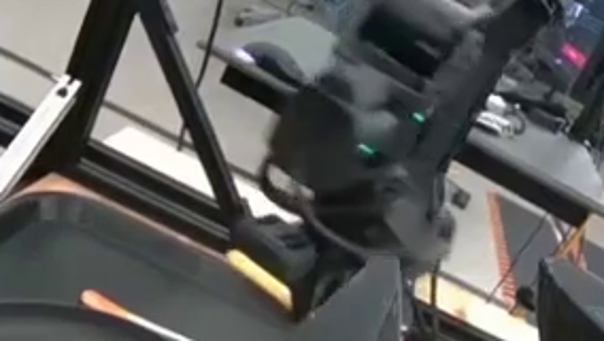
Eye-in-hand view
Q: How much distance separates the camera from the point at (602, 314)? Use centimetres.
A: Looks like 8.1 centimetres.
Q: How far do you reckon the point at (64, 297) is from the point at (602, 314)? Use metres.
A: That's roughly 0.597 metres.
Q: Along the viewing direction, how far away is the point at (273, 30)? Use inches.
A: Roughly 56.2 inches from the viewpoint.
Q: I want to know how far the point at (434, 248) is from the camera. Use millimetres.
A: Its depth is about 512 millimetres.
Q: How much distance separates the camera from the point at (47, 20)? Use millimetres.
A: About 3394 millimetres from the camera.
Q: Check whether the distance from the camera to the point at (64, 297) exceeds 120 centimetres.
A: No
